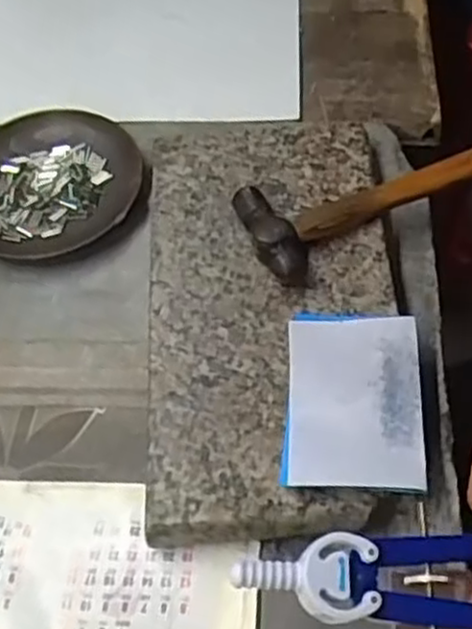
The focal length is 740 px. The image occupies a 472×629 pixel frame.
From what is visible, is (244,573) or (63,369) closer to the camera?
(244,573)

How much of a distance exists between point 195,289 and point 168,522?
12.5 cm

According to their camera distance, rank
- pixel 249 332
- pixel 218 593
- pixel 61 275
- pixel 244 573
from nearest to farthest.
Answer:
pixel 244 573 < pixel 218 593 < pixel 249 332 < pixel 61 275

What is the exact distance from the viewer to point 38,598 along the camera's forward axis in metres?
0.358

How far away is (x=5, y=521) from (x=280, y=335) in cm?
16.3

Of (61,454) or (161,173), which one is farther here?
(161,173)

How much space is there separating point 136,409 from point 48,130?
0.702ft

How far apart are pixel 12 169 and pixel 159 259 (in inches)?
5.34

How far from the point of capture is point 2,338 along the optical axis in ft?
1.418

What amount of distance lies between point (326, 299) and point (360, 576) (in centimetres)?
18.8

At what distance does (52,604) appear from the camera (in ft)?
1.167

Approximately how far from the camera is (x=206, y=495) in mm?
349

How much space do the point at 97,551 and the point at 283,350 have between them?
0.131 meters

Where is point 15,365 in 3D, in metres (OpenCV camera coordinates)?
(-0.122, 0.028, 0.422)

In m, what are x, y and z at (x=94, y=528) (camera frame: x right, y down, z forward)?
(-0.068, 0.103, 0.369)

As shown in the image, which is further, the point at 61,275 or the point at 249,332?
the point at 61,275

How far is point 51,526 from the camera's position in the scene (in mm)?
374

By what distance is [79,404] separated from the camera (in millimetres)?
407

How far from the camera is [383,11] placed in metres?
0.556

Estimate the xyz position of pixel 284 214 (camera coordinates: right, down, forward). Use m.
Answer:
(0.028, -0.059, 0.428)

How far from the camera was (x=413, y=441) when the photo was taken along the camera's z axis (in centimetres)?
34.9

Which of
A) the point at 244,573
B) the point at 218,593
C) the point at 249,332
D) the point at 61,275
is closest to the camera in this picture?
the point at 244,573

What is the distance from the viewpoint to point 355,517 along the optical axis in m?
0.338
